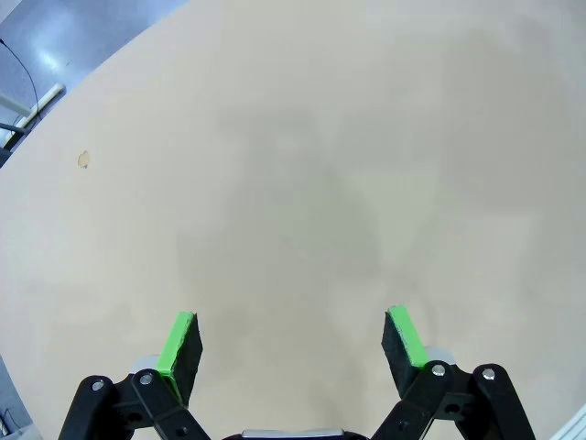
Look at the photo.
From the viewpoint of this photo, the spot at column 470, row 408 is 8.6 cm away.
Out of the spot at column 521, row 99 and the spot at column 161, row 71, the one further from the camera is the spot at column 161, row 71.
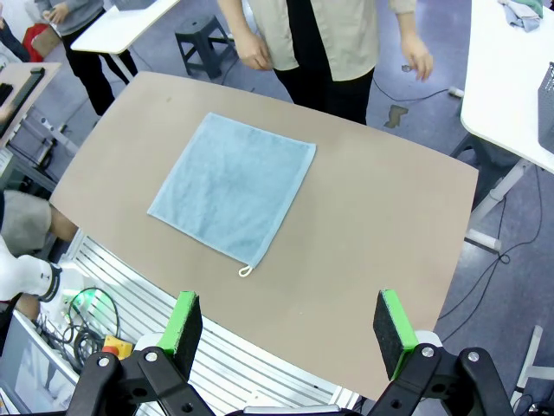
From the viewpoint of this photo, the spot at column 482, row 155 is 121.9 cm away.
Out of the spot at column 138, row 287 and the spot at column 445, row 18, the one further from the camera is the spot at column 445, row 18.
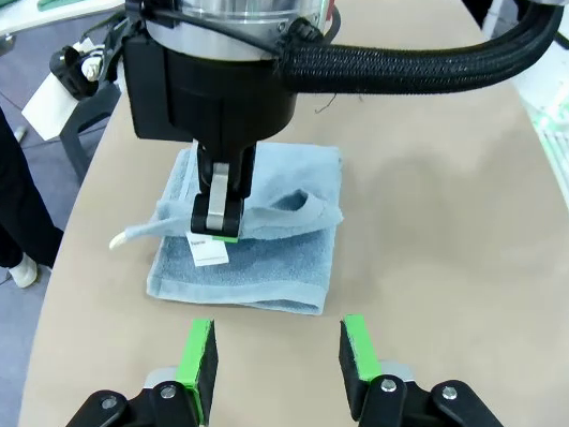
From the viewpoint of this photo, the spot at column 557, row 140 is 66.4 cm away.
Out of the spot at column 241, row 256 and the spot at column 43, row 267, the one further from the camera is the spot at column 43, row 267.
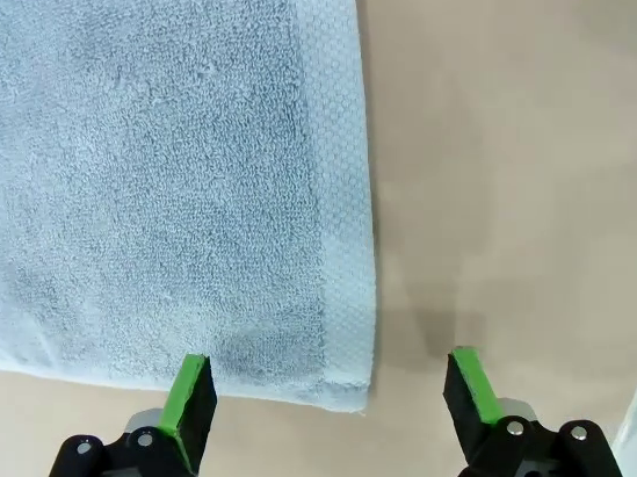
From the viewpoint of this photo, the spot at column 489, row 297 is 14.0 cm away.
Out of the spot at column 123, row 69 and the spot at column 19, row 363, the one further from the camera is the spot at column 19, row 363.
